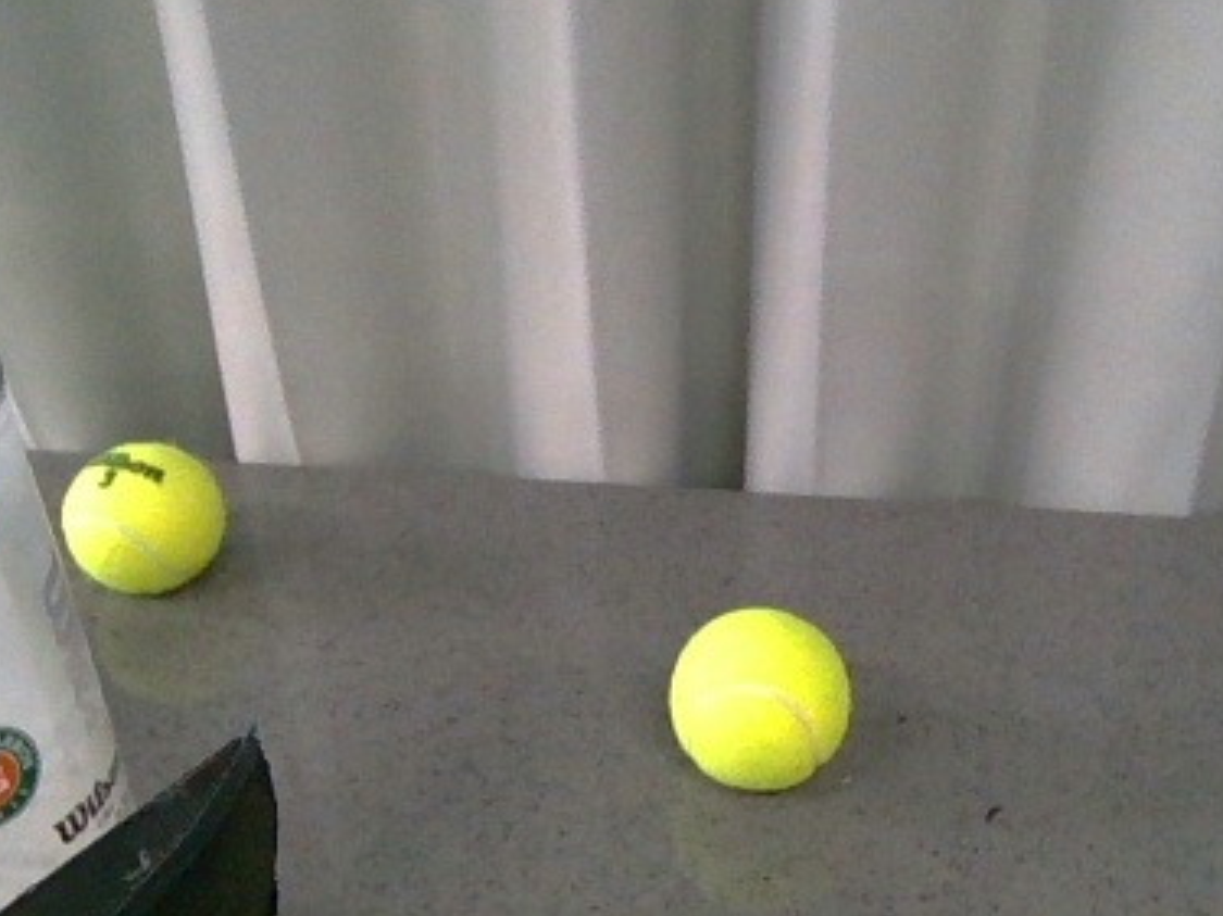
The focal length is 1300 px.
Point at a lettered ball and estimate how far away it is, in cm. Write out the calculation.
Pixel: (141, 516)
Edges: (143, 444), (143, 594)
Size in pixels = 594 - 444 = 150 px
Actual size: about 6.8 cm
Depth = focal length * actual size / size in pixels = 1300 * 6.8 / 150 = 58.9 cm
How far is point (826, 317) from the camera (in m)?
0.63
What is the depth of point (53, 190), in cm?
66.6
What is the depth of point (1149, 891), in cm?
45.4
